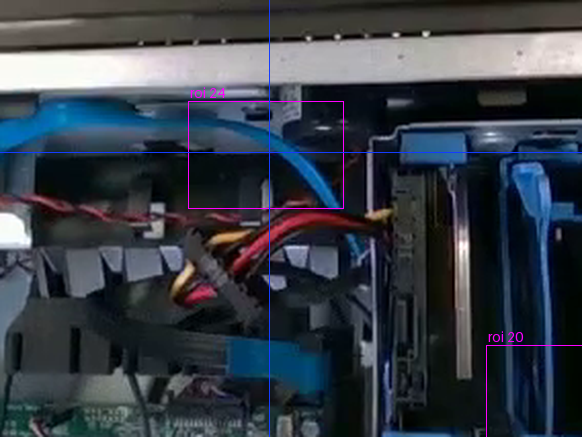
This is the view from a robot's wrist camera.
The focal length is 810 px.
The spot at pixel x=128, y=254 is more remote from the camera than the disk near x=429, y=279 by 70 millimetres.
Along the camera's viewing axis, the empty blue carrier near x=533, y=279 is 227 millimetres out.
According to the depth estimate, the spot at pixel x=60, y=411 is 356 millimetres from the camera.
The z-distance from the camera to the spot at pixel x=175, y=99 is 215 millimetres.
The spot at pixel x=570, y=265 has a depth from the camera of 233 millimetres.
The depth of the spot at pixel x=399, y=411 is 203 millimetres.
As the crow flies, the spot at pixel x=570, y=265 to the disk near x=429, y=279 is 56 millimetres.
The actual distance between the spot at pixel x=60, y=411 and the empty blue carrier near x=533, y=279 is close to 221 millimetres.
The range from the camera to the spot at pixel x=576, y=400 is 230 millimetres.
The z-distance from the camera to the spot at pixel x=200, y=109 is 225 millimetres.
